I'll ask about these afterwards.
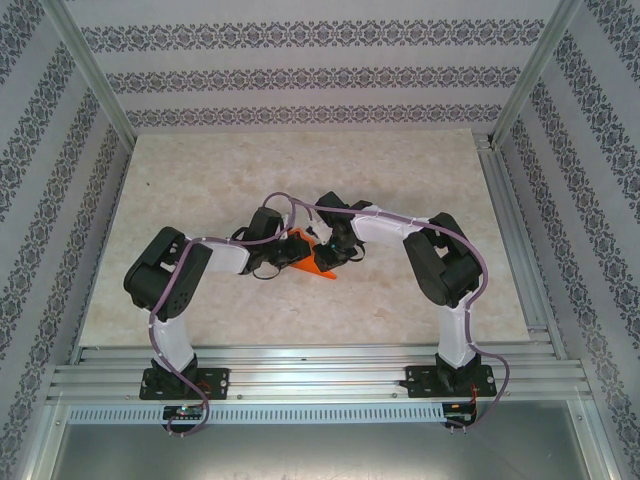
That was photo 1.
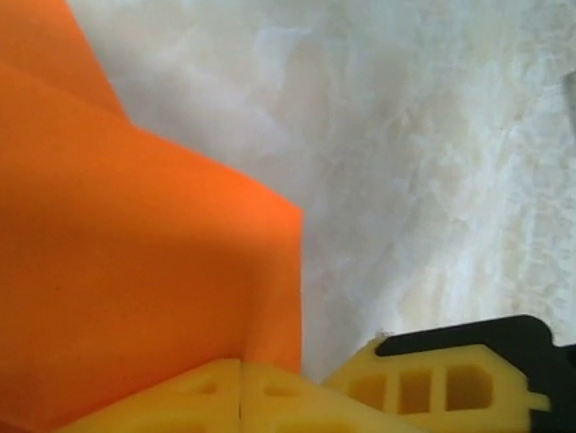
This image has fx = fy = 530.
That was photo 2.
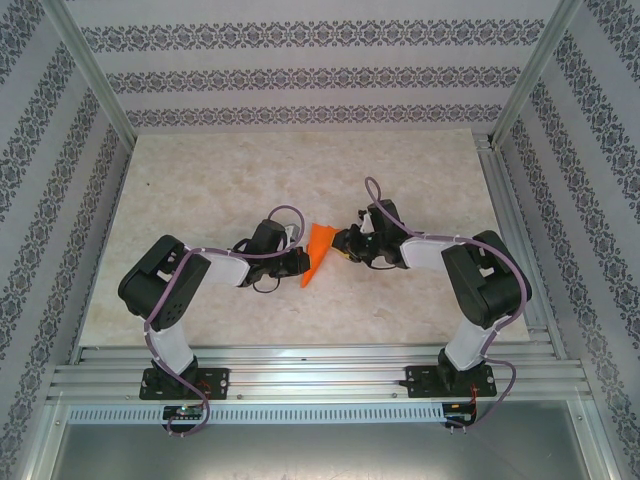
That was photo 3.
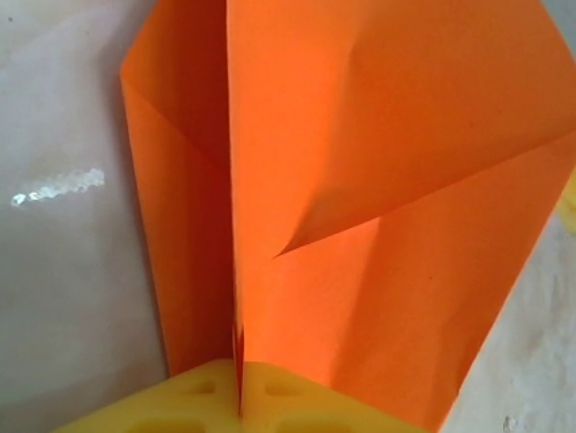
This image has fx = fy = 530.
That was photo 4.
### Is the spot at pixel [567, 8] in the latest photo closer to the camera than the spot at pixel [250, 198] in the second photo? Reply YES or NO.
NO

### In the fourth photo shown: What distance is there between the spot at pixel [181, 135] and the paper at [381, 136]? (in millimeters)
about 51 millimetres

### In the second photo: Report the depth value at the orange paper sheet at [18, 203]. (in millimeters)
about 72 millimetres

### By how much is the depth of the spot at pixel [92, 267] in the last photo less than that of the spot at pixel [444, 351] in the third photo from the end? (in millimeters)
28 millimetres

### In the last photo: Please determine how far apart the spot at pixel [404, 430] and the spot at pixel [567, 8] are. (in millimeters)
about 211 millimetres

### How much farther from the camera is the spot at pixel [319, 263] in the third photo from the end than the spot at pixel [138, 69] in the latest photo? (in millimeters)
60 millimetres

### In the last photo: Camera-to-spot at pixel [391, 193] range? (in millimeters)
about 121 millimetres

